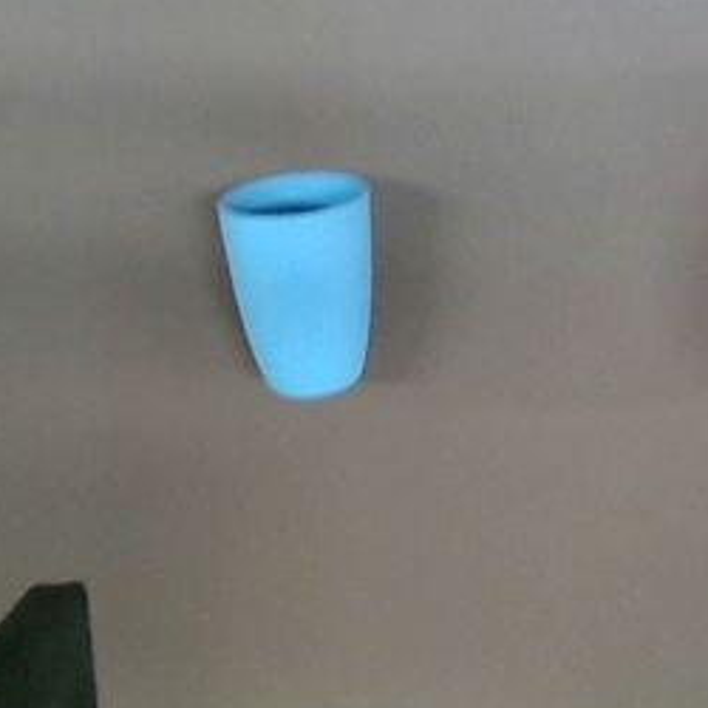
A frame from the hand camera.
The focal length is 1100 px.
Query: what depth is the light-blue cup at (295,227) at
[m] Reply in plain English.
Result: From the lens, the light-blue cup at (295,227) is about 0.552 m away.
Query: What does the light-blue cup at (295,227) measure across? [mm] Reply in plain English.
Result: A gripper closing on the light-blue cup at (295,227) needs an opening of about 73 mm.
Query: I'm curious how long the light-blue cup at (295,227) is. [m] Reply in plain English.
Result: The actual length of the light-blue cup at (295,227) is close to 0.123 m.
